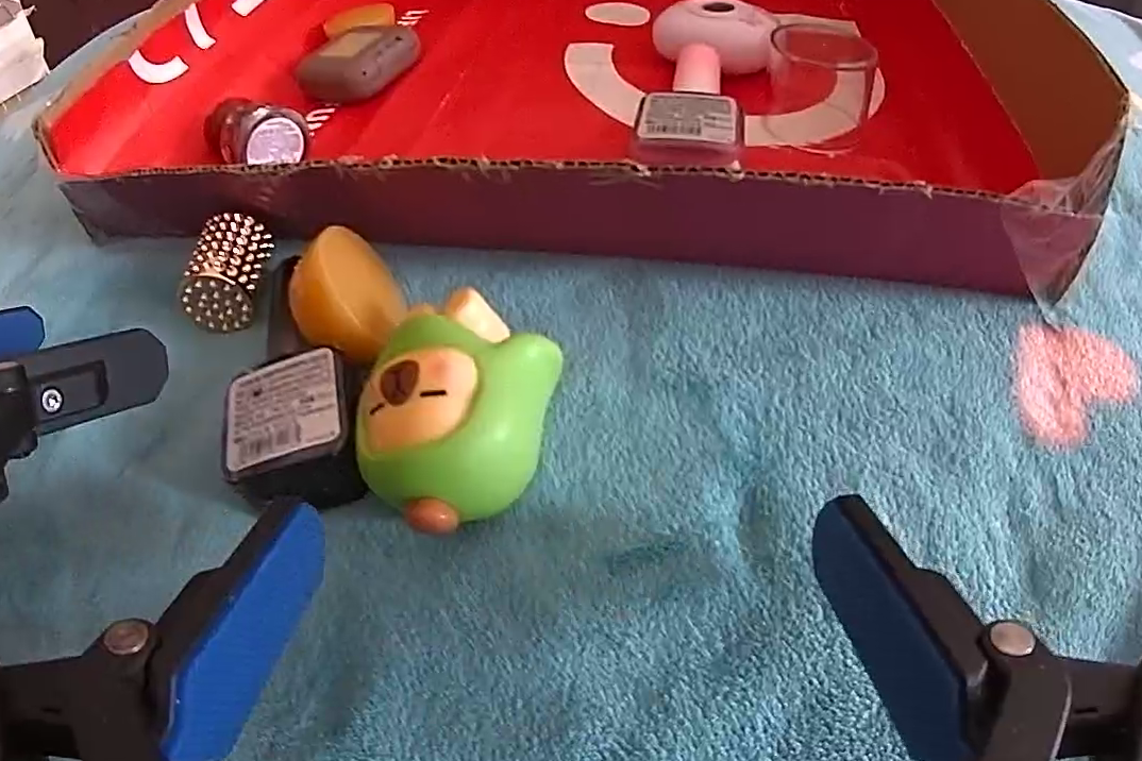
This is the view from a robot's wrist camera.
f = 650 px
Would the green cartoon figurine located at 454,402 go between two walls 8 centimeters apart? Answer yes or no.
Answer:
yes
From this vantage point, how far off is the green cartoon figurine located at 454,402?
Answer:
11.9 centimeters
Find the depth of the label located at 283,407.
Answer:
13.8 centimeters
